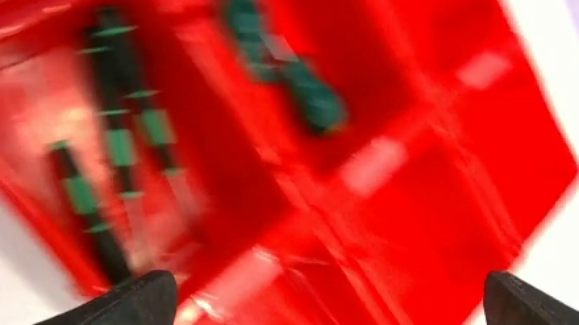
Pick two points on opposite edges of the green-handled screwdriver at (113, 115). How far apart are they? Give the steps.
Actual span ≈ 13.6 cm
Edge pixels: (93, 28), (148, 262)
Span in pixels = √((148 - 93)² + (262 - 28)²) = 240 px
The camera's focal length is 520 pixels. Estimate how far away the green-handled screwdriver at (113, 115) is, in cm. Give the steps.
Distance = focal length × actual span / span in pixels = 520 × 13.6 / 240 = 29.5 cm
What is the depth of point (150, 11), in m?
0.261
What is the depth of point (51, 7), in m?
0.258
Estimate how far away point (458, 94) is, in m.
0.365
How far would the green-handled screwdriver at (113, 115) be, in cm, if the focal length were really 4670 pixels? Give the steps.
Distance = focal length × actual span / span in pixels = 4670 × 13.6 / 240 = 264.6 cm
